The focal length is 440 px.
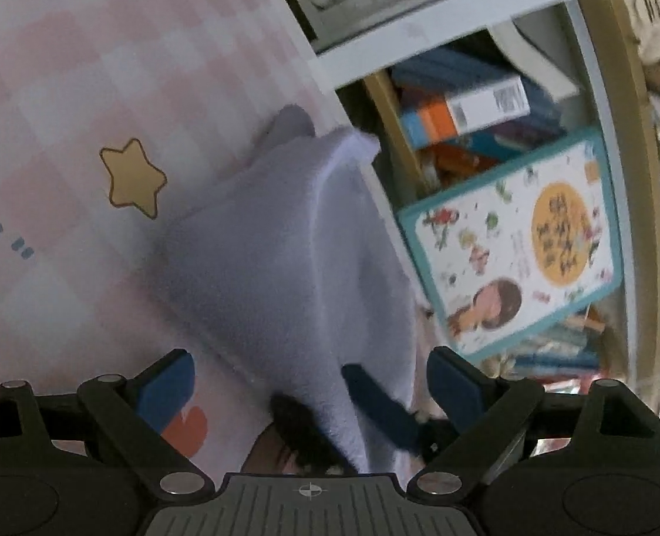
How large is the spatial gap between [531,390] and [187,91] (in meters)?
0.204

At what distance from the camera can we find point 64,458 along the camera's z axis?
6.0 cm

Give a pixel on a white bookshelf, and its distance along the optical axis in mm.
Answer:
(464, 20), 361 mm

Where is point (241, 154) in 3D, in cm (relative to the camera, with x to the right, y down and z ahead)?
(-5.0, -6.4, 23.8)

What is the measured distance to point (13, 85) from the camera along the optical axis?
11.3cm

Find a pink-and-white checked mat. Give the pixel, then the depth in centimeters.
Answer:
(34, 67), 12.2 centimeters

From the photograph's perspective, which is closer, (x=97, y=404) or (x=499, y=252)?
(x=97, y=404)

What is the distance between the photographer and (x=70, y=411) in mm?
81

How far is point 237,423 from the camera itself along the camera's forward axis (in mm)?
180

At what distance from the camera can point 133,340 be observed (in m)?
0.143

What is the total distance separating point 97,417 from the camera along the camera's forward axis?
2.98 inches

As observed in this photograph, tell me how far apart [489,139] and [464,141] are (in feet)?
0.106

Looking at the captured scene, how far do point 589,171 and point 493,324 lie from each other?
0.238 metres

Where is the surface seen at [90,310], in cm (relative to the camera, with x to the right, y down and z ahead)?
(-7.9, 1.5, 13.0)

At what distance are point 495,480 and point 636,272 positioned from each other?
28.05 inches

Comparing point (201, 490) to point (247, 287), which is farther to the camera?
point (247, 287)

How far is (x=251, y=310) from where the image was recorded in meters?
0.163

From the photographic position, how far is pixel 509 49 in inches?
15.86

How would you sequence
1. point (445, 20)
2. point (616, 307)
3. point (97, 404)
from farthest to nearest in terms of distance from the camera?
point (616, 307) > point (445, 20) > point (97, 404)
